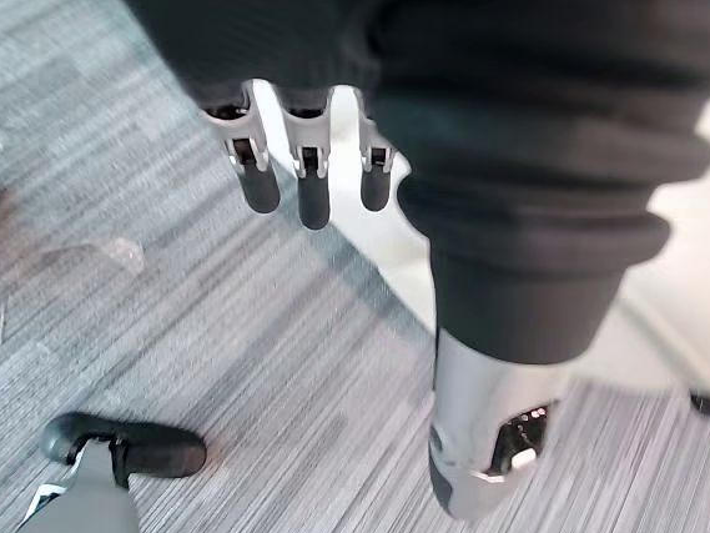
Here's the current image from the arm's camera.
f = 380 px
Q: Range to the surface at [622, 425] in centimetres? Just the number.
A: 96.6
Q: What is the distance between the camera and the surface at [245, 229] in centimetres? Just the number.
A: 61.8
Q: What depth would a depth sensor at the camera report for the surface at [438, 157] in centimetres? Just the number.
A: 6.7
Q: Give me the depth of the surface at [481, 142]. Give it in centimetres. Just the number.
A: 6.4
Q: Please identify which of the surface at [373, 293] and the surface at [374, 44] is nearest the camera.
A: surface at [374, 44]
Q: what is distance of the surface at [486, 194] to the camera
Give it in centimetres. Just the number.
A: 6.3
